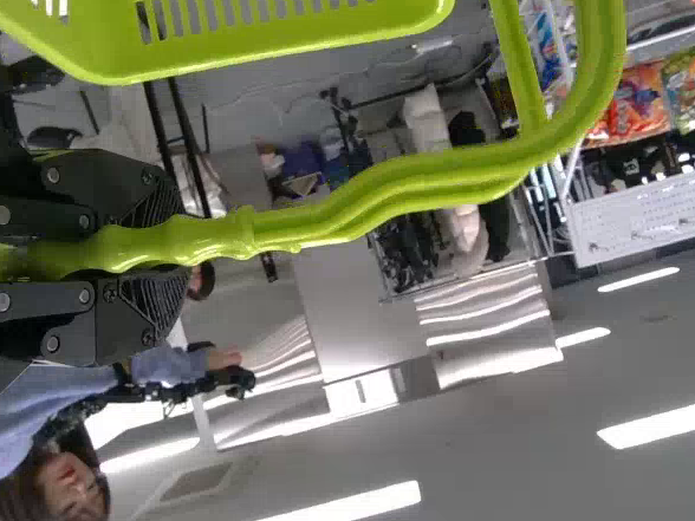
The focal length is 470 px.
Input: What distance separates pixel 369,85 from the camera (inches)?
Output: Its depth is about 129.9 in.
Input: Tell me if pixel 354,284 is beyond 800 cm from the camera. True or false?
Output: false
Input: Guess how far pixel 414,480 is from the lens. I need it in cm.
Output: I'd say 300.2 cm.
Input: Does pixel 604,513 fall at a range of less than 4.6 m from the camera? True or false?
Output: true
